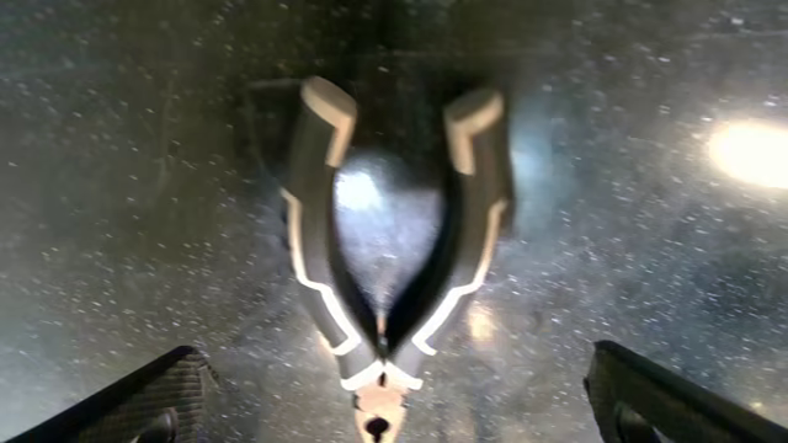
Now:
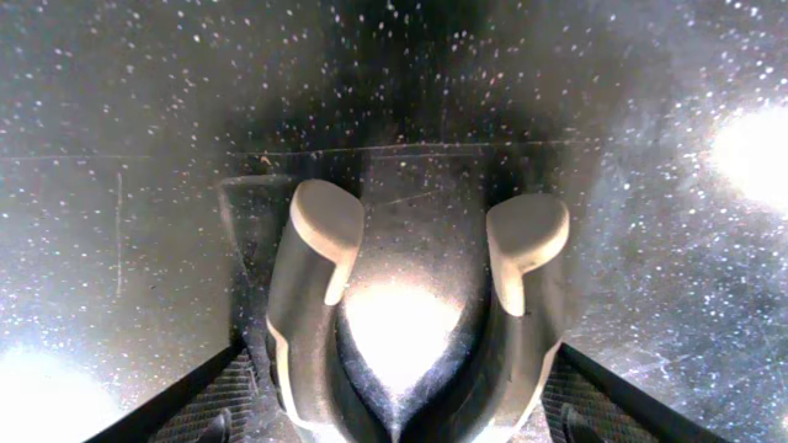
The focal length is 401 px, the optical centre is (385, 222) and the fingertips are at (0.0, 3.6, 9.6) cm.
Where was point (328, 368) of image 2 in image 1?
[328, 235]
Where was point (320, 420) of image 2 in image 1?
[324, 280]
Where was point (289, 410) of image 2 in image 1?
[299, 272]
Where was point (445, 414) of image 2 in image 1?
[420, 290]
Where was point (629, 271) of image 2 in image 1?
[556, 160]
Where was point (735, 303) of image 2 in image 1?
[638, 190]
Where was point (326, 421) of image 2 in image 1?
[328, 282]
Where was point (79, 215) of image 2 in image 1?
[136, 115]
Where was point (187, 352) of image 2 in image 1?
[211, 241]
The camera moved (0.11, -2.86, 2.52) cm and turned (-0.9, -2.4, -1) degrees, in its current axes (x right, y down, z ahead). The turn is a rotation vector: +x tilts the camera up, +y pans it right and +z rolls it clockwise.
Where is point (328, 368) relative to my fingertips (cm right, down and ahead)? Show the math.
Match in image 1: (328, 235)
Lens distortion: small
Without the rotation = (328, 235) rotated by (0.9, 2.4, 1) degrees = (345, 228)
Shift in y = 228 - 368 = -140 px
Pixels from centre = 228 - 222 = 6 px
Depth = (focal length × move down - pixels from centre × move ahead) / shift = (401 × (-2.86) - 6 × 2.52) / (-140) = (-1146.86 - 15.12) / (-140) = -1161.98 / (-140) = 8.3 cm
Right of the camera = (x - centre x) × depth / focal length = (328 - 385) × 8.3 / 401 = -1.2 cm
Down from the camera = (y - centre y) × depth / focal length = (368 - 222) × 8.3 / 401 = 3.0 cm
From the fingertips = (right, down, depth) - fingertips = (-1.2, 3.0, 8.3) - (0.0, 3.6, 9.6) = (-1.2, -0.6, -1.3) cm
Between the fingers? maybe
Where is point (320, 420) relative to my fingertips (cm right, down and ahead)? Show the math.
Match in image 1: (324, 280)
Lens distortion: small
Without the rotation = (324, 280) rotated by (0.9, 2.4, 1) degrees = (340, 272)
Shift in y = 272 - 420 = -148 px
Pixels from centre = 272 - 222 = 50 px
Depth = (focal length × move down - pixels from centre × move ahead) / shift = (401 × (-2.86) - 50 × 2.52) / (-148) = (-1146.86 - 126) / (-148) = -1272.86 / (-148) = 8.6 cm
Right of the camera = (x - centre x) × depth / focal length = (320 - 385) × 8.6 / 401 = -1.4 cm
Down from the camera = (y - centre y) × depth / focal length = (420 - 222) × 8.6 / 401 = 4.2 cm
From the fingertips = (right, down, depth) - fingertips = (-1.4, 4.2, 8.6) - (0.0, 3.6, 9.6) = (-1.4, 0.6, -1.0) cm
Between the fingers? yes
